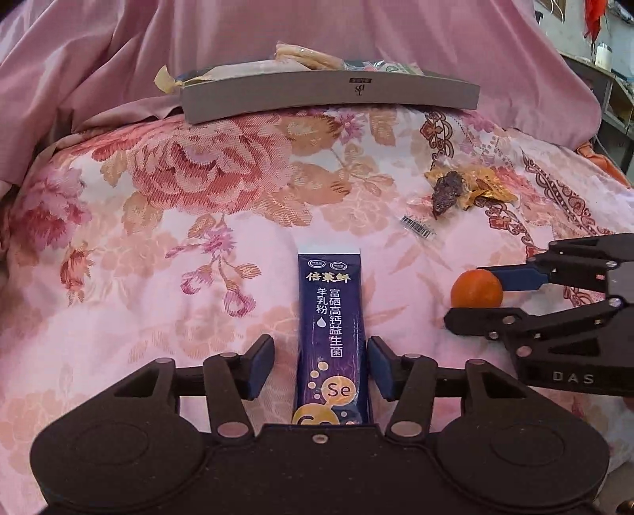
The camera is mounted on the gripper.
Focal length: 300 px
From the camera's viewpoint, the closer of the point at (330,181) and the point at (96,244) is the point at (96,244).
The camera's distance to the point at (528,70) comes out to 43.1 cm.
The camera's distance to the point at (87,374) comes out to 12.2 cm.
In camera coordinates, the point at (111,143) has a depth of 20.6 cm.
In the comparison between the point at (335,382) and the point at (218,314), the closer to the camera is the point at (335,382).
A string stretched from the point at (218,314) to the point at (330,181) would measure 15.9 cm.
